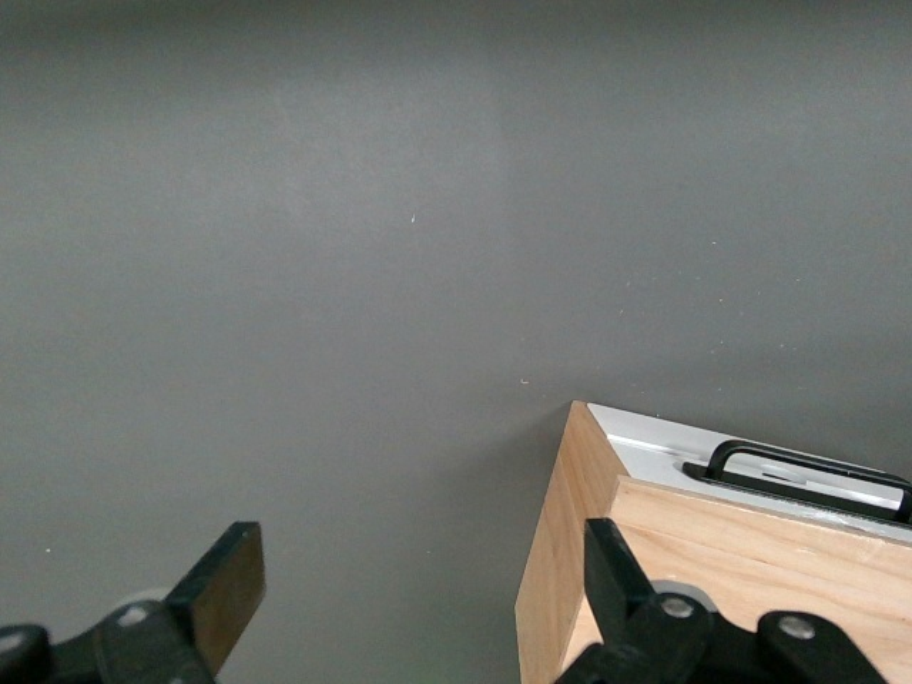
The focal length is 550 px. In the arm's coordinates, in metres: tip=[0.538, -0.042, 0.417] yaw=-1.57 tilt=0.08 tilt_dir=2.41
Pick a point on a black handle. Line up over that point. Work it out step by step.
Black handle: at (727, 449)
Spot straight below the gripper: (472, 347)
Offset right in the image ≈ 0.204 m
Offset up in the image ≈ -0.060 m
Image right, in the arm's axes = (cos(yaw), sin(yaw)) = (cos(-1.57), sin(-1.57)) = (0.001, -1.000)
Image up, in the arm's axes = (-sin(yaw), cos(yaw)) = (1.000, 0.001)
Move = offset right × image right + offset up × image up = 0.204 × (0.001, -1.000) + (-0.060) × (1.000, 0.001) = (-0.060, -0.204) m
Goal = tip + move = (0.538, -0.042) + (-0.060, -0.204) = (0.478, -0.246) m
Length of the move = √((-0.060)² + (-0.204)²) = 0.213 m
Lined up before the move (within 0.02 m)? 0.213 ≥ 0.02, so no
